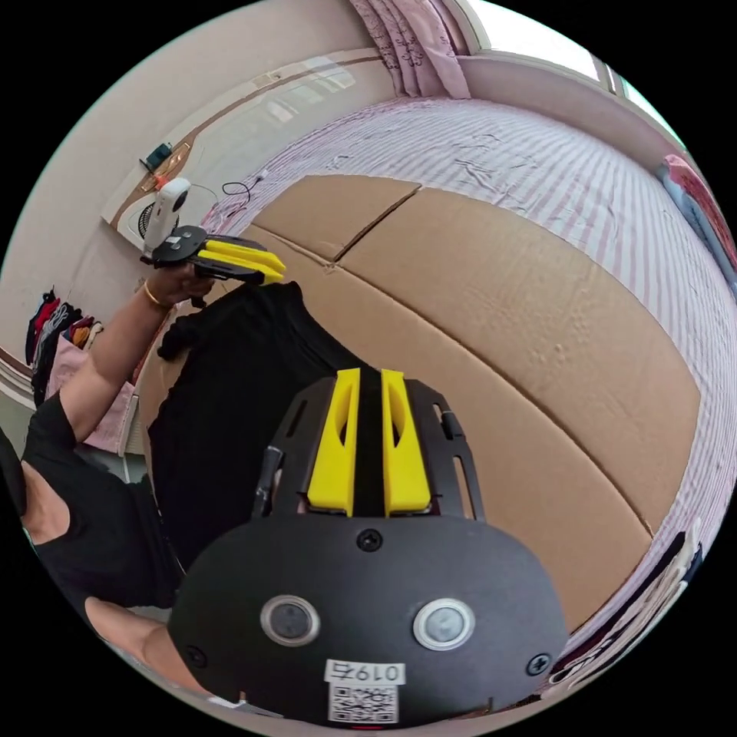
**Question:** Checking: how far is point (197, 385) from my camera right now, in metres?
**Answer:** ~0.356 metres.

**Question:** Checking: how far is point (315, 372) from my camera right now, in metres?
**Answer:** ~0.282 metres.

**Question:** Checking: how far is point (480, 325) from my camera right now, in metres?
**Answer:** ~0.240 metres.

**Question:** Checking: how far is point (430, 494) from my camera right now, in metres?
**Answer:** ~0.061 metres.

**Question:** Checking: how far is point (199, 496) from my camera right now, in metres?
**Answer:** ~0.273 metres.

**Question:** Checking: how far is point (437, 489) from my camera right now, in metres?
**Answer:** ~0.061 metres.

